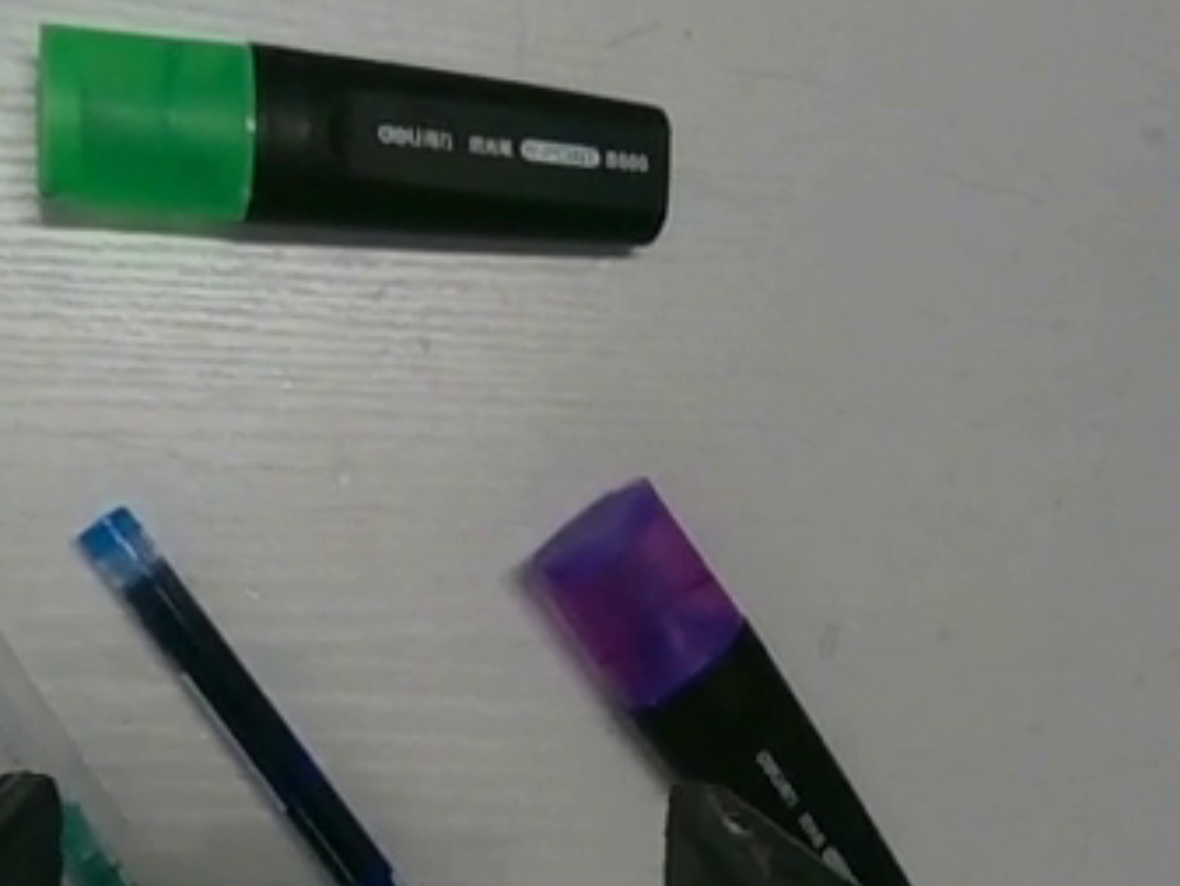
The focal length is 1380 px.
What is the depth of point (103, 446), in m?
0.23
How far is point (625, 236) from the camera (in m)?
0.24
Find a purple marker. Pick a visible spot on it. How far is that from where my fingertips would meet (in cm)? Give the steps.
Where the fingertips would meet: at (354, 809), depth: about 14.9 cm
Purple marker: at (712, 677), depth: about 24.3 cm
Forward = object depth - fingertip depth = 24.3 - 14.9 = 9.4 cm
Right of the fingertips: about 6.0 cm
Down from the fingertips: about -1.3 cm
Distance = sqrt(forward^2 + right^2 + down^2) = sqrt(9.4^2 + 6.0^2 + (-1.3)^2) = 11.2 cm
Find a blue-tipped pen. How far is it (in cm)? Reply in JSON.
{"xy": [309, 821], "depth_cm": 23.6}
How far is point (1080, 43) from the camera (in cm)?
26.6
